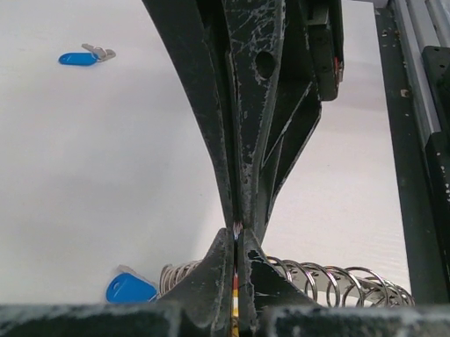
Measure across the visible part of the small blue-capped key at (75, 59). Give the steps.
Actual span ≈ 4.7 cm
Edge pixels: (59, 59), (98, 59)
Span in pixels = 98 − 59 = 39 px
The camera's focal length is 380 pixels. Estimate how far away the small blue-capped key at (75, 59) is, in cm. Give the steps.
Depth = focal length × actual span / span in pixels = 380 × 4.7 / 39 = 45.8 cm
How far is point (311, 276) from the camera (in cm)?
26.5
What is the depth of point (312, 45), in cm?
15.2
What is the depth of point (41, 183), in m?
0.320
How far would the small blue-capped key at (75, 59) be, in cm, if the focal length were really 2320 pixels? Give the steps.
Depth = focal length × actual span / span in pixels = 2320 × 4.7 / 39 = 279.6 cm
